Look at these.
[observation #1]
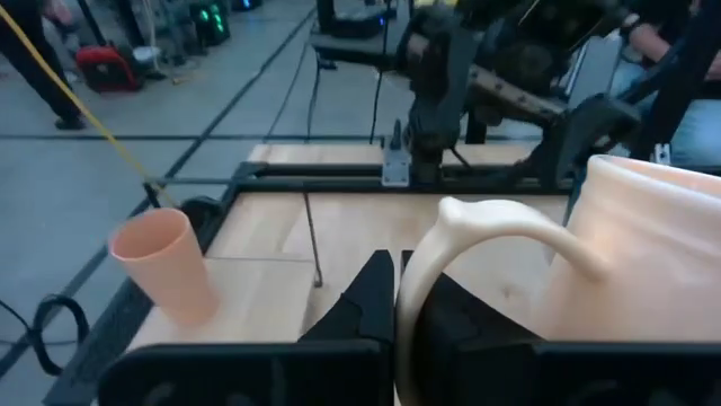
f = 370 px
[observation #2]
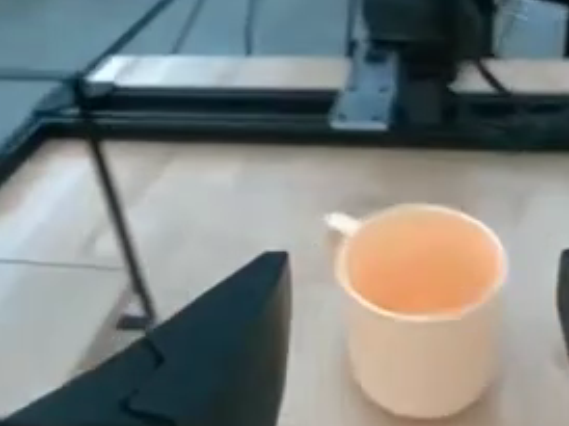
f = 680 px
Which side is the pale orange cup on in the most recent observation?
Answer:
Right.
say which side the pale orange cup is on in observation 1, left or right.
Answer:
Left.
